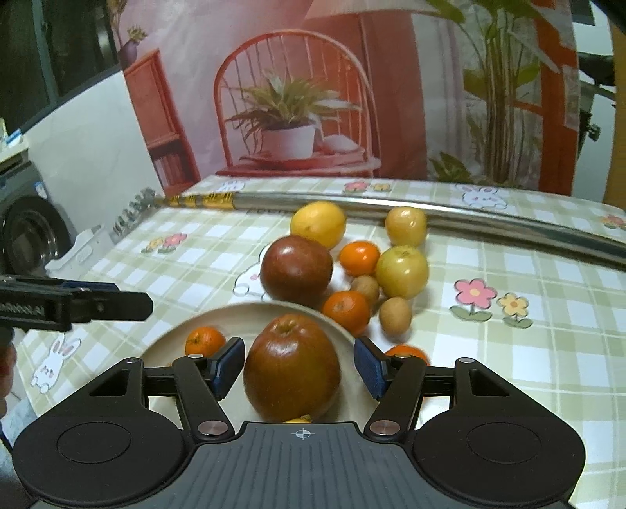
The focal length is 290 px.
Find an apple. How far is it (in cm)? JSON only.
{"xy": [401, 267], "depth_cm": 23.1}
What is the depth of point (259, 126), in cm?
69.0
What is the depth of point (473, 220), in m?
0.286
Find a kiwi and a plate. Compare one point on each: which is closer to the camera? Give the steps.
Kiwi: at (394, 313), depth ≈ 21.3 cm
Plate: at (244, 320), depth ≈ 24.8 cm
Depths: 21.3 < 24.8
Answer: kiwi
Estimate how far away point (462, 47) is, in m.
0.395
